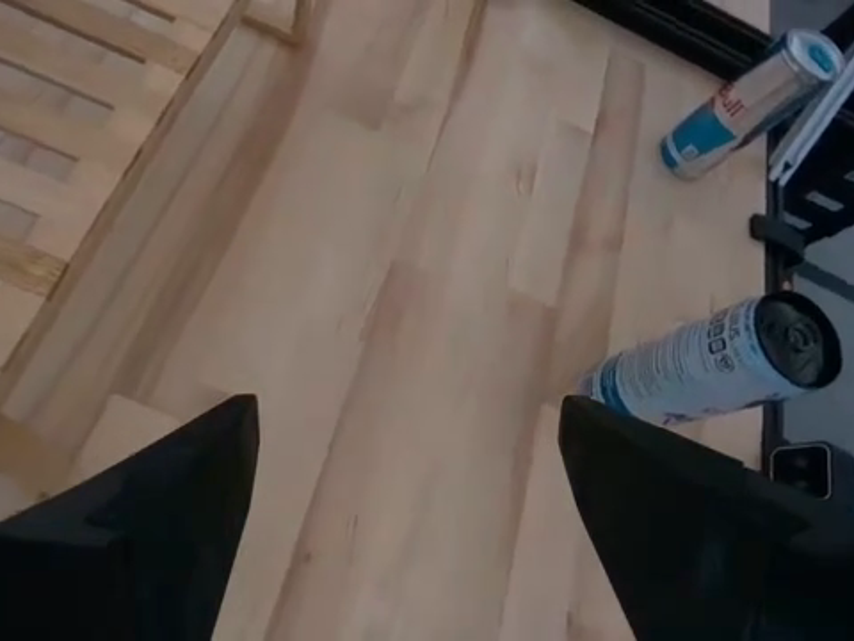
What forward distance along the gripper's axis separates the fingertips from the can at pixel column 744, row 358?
Approx. 17.8 centimeters.

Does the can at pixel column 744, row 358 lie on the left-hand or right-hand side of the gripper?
Right.

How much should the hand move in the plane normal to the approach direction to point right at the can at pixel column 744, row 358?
18.6 centimeters right; 6.2 centimeters down.

